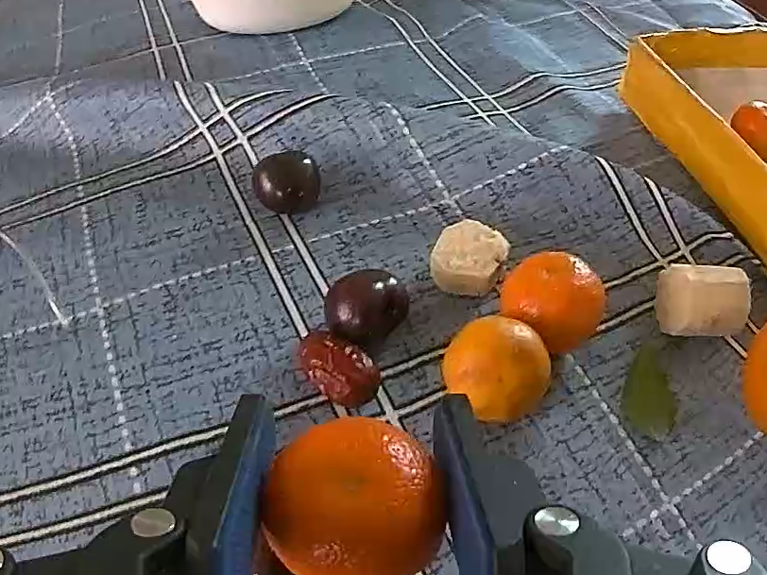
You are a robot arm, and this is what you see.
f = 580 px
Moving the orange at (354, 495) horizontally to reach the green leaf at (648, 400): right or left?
right
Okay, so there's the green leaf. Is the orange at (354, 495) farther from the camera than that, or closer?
closer
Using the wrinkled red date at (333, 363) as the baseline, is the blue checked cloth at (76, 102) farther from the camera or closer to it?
farther
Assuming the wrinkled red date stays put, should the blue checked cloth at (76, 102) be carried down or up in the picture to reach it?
down
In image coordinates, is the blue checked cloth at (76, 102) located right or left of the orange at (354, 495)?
left
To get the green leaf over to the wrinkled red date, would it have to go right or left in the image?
left
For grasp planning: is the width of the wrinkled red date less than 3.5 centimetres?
yes
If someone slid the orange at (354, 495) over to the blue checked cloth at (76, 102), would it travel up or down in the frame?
up
